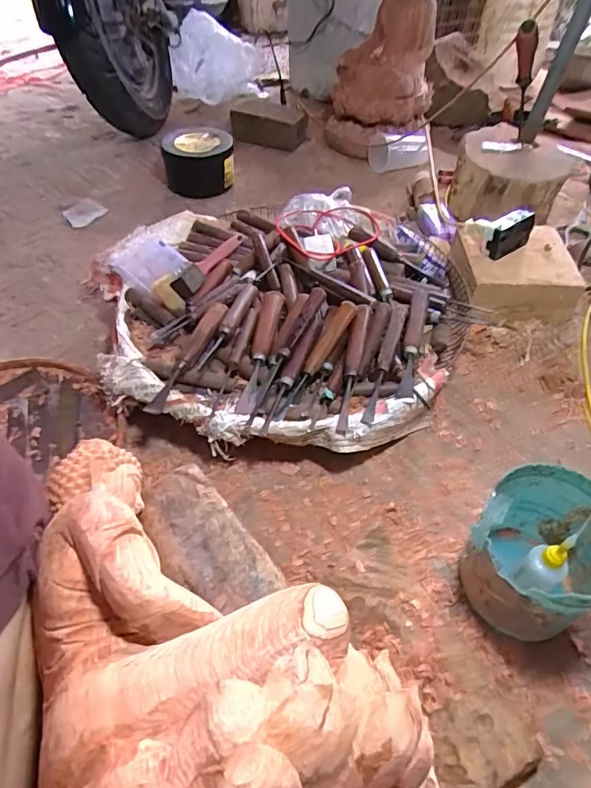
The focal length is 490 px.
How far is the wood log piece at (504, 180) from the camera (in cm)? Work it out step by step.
Edges: (453, 172), (572, 172)
True size ≈ 22.4 cm
Size in the image = 572 - 453 = 119 px
Depth = focal length × true size / size in the image = 490 × 22.4 / 119 = 92.2 cm
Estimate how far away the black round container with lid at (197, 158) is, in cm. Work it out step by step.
Edges: (162, 160), (234, 160)
True size ≈ 15.1 cm
Size in the image = 234 - 162 = 72 px
Depth = focal length × true size / size in the image = 490 × 15.1 / 72 = 102.8 cm
